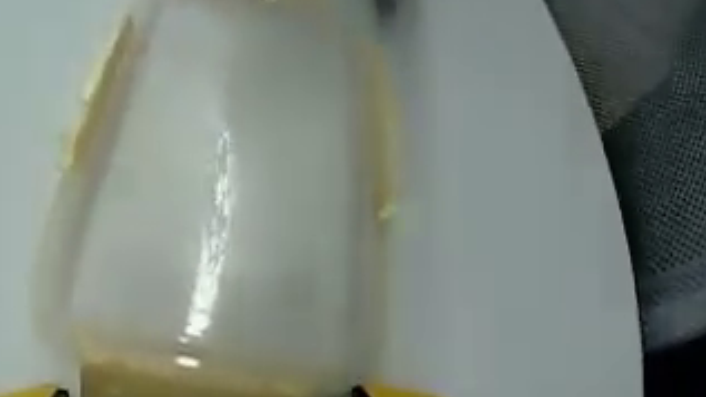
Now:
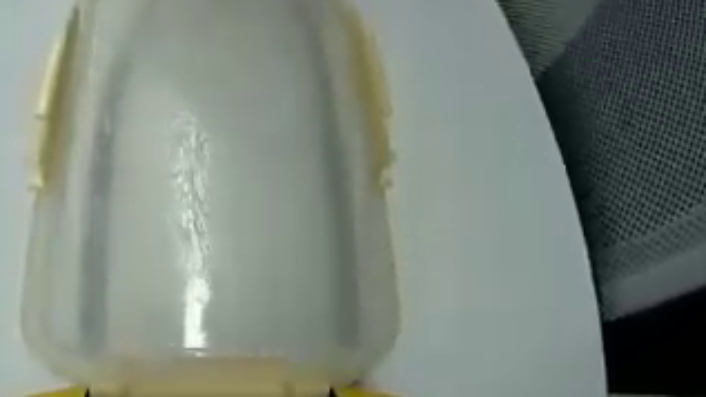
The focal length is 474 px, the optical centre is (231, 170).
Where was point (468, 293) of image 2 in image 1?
[517, 284]
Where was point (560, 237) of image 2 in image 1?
[608, 249]
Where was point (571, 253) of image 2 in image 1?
[617, 267]
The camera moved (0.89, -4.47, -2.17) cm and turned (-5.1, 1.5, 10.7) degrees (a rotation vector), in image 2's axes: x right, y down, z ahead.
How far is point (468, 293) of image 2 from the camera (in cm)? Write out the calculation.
Same point in image 1: (517, 284)
Lens distortion: too large to triangulate
Estimated depth ≈ 18.4 cm
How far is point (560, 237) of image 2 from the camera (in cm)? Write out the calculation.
Same point in image 1: (608, 249)
Lens distortion: too large to triangulate
Estimated depth ≈ 19.4 cm
